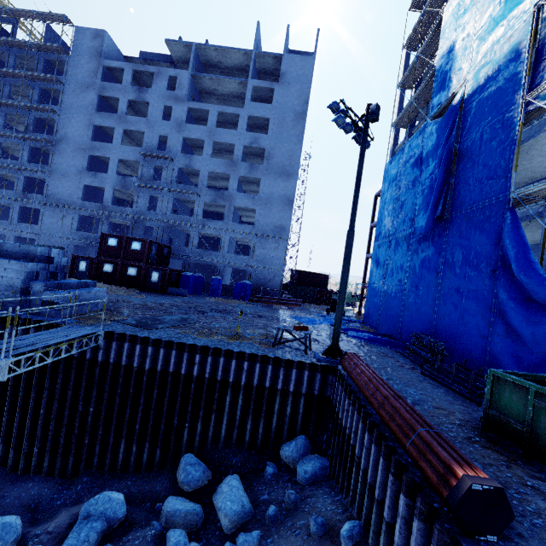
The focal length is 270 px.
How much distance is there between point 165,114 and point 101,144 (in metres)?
9.90

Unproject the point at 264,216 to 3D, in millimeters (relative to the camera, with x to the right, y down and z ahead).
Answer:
(-1046, -7325, 35250)

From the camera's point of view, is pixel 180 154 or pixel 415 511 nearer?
pixel 415 511

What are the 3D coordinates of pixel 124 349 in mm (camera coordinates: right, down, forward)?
(-6148, 3153, 11273)

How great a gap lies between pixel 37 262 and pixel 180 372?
882cm

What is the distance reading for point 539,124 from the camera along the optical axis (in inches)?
675

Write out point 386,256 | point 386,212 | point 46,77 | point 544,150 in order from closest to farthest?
point 544,150, point 386,256, point 386,212, point 46,77

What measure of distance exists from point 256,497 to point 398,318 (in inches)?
574

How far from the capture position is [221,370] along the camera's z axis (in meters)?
11.2

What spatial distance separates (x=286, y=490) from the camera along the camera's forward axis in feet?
30.1

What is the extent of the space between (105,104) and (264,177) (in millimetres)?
25014

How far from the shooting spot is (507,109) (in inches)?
474

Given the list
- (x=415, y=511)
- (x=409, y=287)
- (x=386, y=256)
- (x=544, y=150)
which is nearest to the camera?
(x=415, y=511)

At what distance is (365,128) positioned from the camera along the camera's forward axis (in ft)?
39.6

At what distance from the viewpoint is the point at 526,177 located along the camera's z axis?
54.6 feet

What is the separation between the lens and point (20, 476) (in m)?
11.2

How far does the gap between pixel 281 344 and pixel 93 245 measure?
33.7 metres

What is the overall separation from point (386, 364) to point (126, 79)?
148 ft

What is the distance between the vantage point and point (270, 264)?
35.1 m

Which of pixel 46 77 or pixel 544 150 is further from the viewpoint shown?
pixel 46 77

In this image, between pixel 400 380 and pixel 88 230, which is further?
pixel 88 230

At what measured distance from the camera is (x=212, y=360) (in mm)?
11234

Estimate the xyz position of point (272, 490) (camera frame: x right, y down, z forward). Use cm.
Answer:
(-1, 751, 944)
